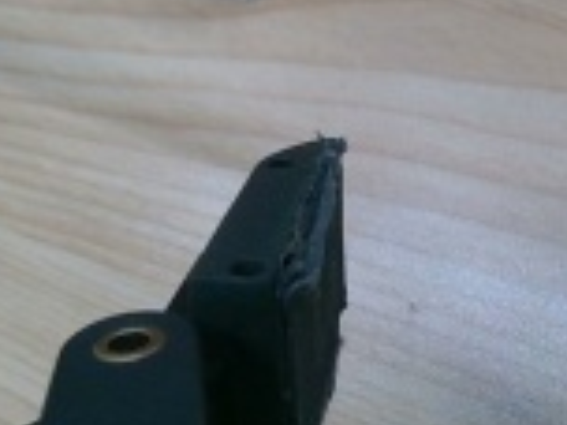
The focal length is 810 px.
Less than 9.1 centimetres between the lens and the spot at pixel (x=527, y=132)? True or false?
False

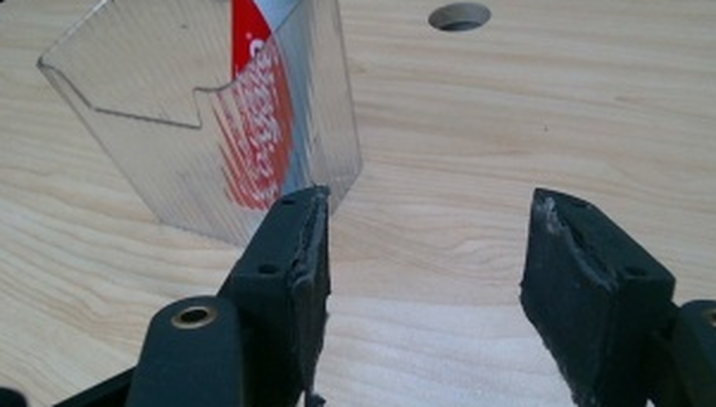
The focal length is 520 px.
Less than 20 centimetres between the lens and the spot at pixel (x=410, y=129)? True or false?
False

